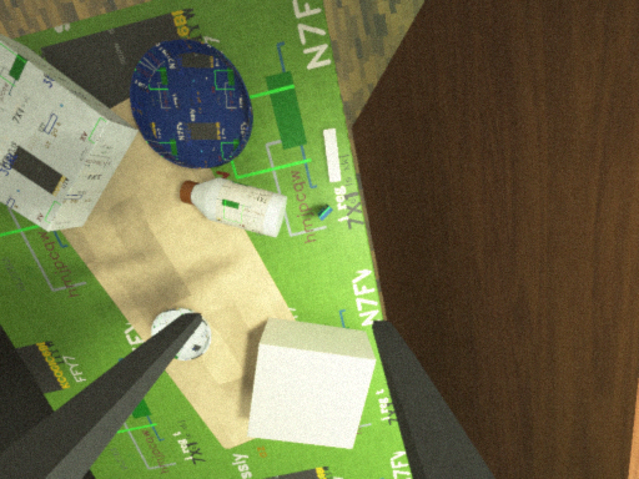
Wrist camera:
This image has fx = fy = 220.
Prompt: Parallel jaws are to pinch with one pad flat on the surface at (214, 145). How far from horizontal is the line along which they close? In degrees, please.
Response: ~90°.

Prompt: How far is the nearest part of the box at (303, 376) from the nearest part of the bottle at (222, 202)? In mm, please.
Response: ~139 mm.

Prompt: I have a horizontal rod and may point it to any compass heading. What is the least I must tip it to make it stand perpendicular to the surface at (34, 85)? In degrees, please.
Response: ~90°.

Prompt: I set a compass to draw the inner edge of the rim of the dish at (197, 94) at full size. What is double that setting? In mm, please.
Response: ~139 mm.

